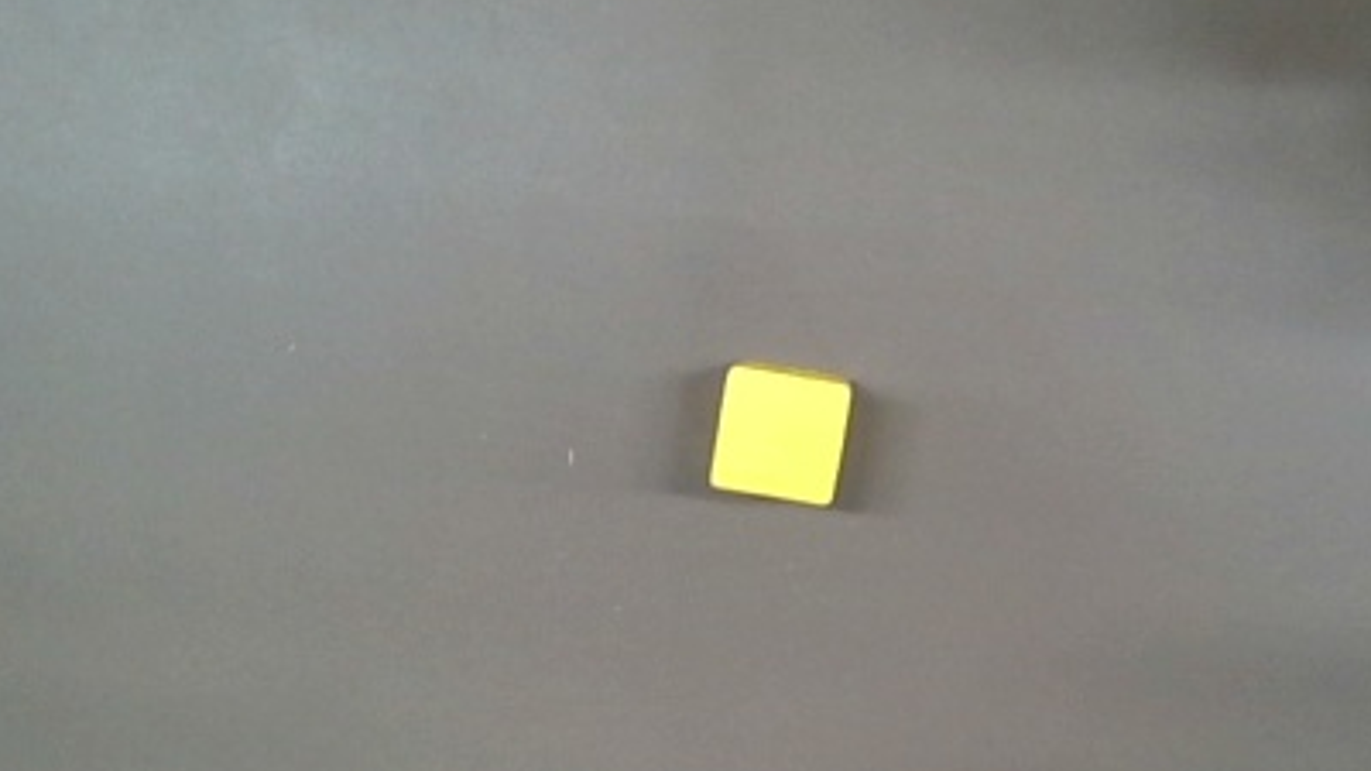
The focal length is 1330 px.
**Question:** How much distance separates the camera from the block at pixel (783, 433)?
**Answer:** 53.5cm

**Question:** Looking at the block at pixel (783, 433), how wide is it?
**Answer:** 5.1cm

